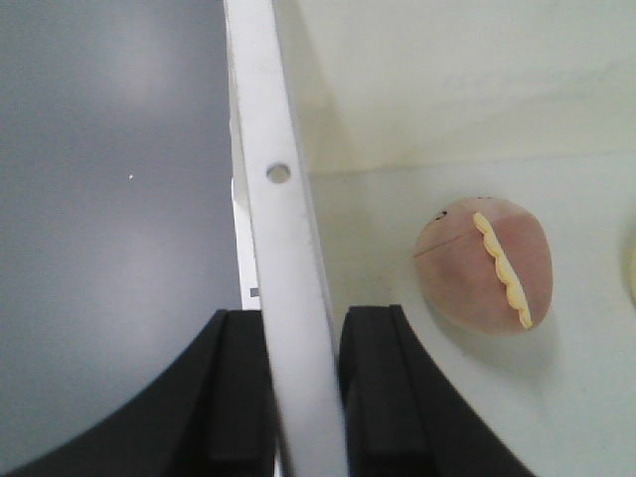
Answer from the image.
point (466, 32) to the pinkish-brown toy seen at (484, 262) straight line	121 millimeters
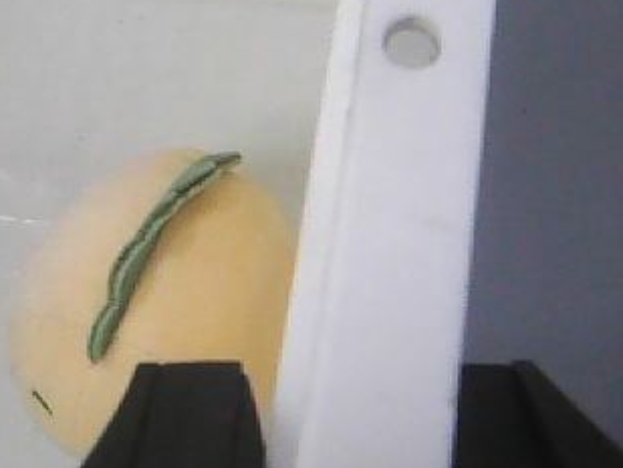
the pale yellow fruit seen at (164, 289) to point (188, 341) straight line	15 millimeters
